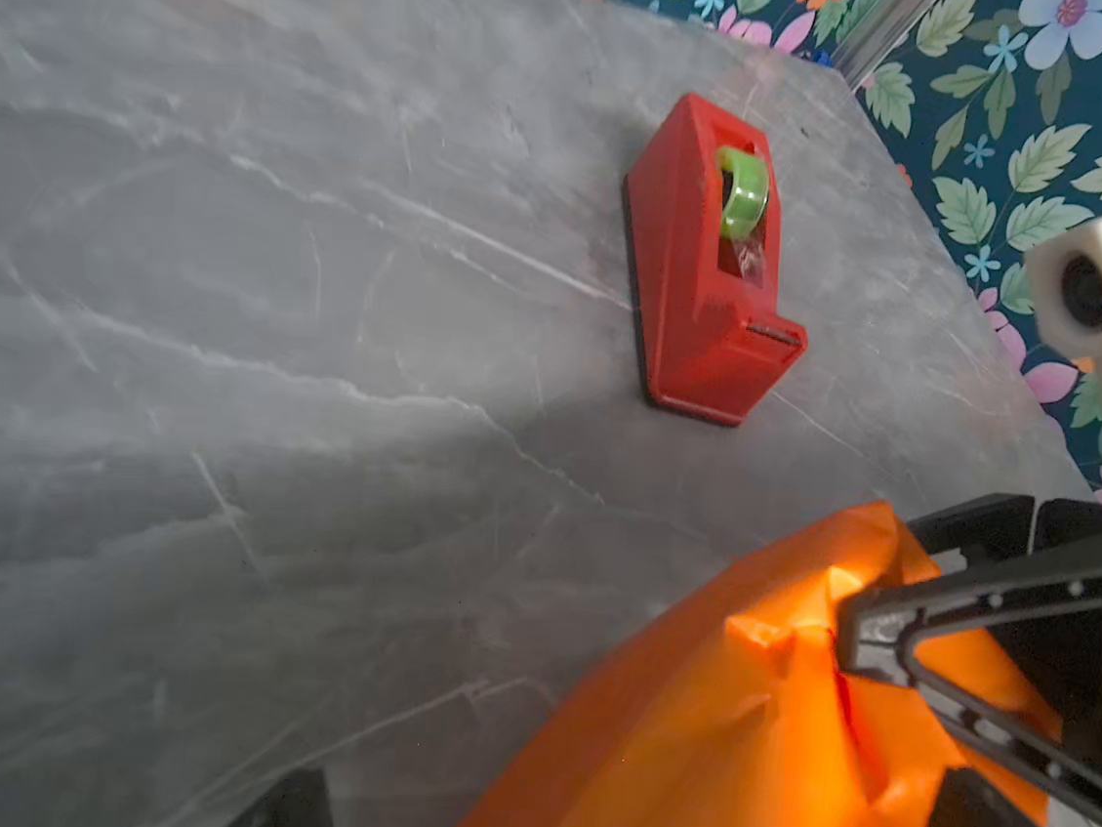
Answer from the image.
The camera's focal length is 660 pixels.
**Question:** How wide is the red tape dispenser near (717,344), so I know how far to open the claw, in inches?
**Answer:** 3.1 in

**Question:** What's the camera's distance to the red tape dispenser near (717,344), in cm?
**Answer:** 29.5 cm

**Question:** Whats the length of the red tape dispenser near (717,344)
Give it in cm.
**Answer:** 16.2 cm

